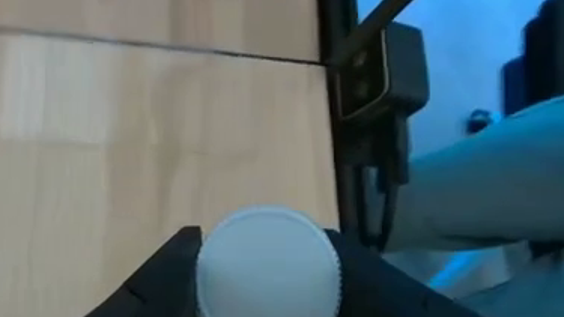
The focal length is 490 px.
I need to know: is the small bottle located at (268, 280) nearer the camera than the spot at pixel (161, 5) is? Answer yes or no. Yes.
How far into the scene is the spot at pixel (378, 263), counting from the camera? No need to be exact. Estimated at 9 cm.
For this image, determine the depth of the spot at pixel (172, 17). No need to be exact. Its depth is about 29 cm.
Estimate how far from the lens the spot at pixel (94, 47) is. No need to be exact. 21 cm from the camera.
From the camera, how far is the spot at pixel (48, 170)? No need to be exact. Depth: 19 cm.
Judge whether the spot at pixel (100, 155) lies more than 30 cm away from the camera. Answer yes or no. No.
